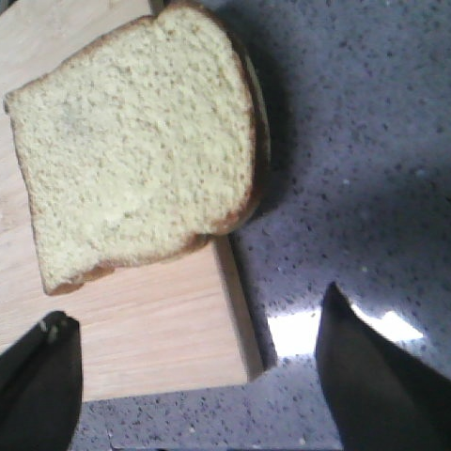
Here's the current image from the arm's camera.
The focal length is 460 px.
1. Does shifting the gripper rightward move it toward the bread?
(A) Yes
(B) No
(B) No
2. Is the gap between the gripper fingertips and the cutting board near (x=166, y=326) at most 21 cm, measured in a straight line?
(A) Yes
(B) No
(A) Yes
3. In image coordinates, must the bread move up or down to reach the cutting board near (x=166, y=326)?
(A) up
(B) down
(B) down
